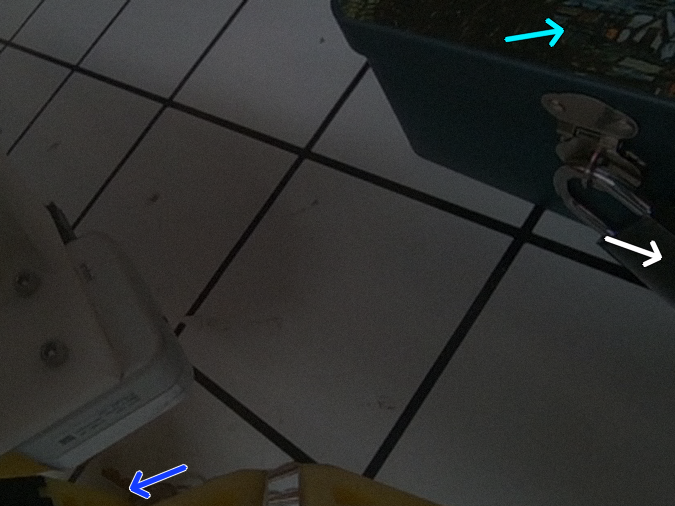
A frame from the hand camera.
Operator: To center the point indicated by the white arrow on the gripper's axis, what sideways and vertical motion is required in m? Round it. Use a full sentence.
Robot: To line the gripper up with the point indicated by the white arrow, it should move 0.09 m to the right and 0.00 m up.
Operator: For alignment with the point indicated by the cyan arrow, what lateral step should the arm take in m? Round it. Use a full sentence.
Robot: The off-center distance of the point indicated by the cyan arrow from the gripper centerline is 0.07 m to the right.
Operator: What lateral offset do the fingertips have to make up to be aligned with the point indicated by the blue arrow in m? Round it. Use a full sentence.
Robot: I need to move sideways to line up with the point indicated by the blue arrow, and the move is 0.05 m to the left.
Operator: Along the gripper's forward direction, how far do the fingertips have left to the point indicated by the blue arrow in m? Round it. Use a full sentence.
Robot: Along where the gripper points, the separation between its tips and the point indicated by the blue arrow is 0.11 m.
